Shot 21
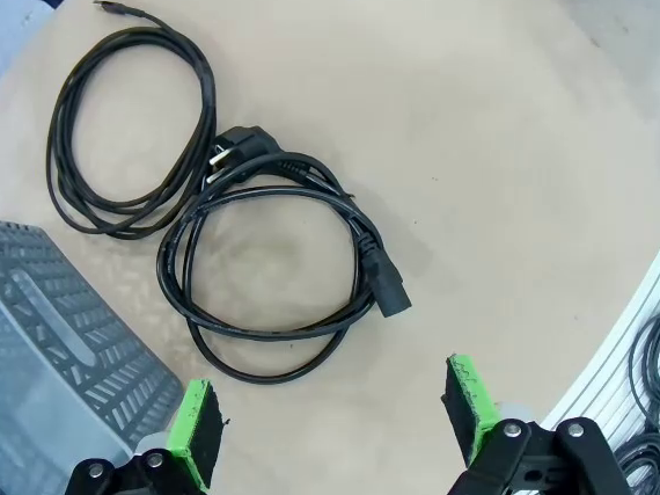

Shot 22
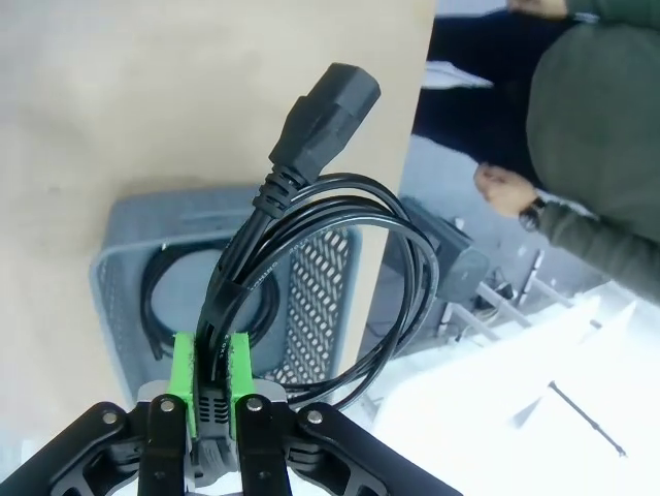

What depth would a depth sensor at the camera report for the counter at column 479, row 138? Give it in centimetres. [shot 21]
31.2
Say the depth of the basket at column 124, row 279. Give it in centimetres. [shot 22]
36.4
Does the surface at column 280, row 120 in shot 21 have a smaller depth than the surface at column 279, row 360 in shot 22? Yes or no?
yes
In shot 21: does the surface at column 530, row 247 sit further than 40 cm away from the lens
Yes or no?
no
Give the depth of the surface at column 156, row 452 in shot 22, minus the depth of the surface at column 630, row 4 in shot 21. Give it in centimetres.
-24.3
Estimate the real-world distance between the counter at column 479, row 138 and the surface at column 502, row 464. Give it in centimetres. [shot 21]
28.2
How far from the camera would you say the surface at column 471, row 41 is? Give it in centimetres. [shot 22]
62.2
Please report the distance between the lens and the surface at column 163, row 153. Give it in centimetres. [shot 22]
32.8
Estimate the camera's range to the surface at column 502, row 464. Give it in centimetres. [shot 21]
7.8
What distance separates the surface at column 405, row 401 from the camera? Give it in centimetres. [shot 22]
77.7
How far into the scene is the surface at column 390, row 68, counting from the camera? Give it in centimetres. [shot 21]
30.6
